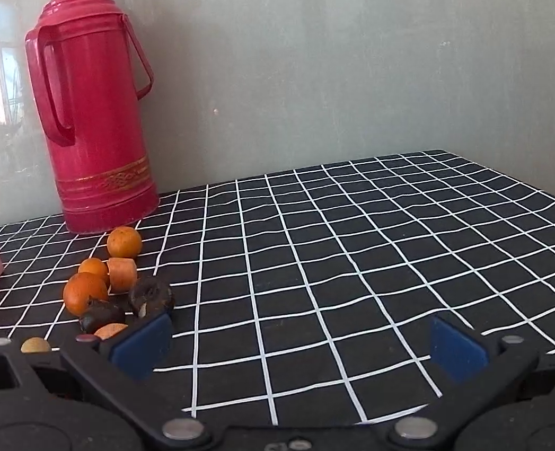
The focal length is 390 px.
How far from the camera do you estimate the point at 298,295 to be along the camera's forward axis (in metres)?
0.32

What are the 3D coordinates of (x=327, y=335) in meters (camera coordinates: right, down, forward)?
(0.034, 0.076, 0.263)

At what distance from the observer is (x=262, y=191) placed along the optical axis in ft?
1.85

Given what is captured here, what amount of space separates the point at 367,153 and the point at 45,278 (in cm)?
53.8

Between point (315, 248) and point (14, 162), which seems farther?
point (14, 162)

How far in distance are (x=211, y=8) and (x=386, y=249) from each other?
18.02 inches

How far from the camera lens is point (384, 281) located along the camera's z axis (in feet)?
1.04

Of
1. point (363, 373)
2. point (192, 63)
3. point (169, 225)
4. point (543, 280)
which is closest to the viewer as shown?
point (363, 373)

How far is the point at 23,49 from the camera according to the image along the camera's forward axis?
1.684 feet

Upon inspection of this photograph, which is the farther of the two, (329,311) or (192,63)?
(192,63)

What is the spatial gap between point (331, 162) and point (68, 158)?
0.42m

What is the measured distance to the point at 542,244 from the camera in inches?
12.63

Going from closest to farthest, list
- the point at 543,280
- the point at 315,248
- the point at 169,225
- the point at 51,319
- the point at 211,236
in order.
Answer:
the point at 543,280, the point at 51,319, the point at 315,248, the point at 211,236, the point at 169,225

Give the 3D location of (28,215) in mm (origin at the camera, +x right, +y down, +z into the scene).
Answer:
(-451, -17, 612)

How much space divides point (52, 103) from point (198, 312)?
31.0 centimetres

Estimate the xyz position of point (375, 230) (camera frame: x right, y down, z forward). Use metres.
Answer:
(0.102, 0.006, 0.406)

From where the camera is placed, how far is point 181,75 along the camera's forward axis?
1.898 feet

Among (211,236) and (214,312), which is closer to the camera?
(214,312)

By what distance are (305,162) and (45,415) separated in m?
0.63

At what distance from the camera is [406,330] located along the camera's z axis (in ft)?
0.83

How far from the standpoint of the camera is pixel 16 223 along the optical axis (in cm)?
57.4

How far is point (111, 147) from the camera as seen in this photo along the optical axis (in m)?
0.48

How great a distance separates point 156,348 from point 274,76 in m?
0.56
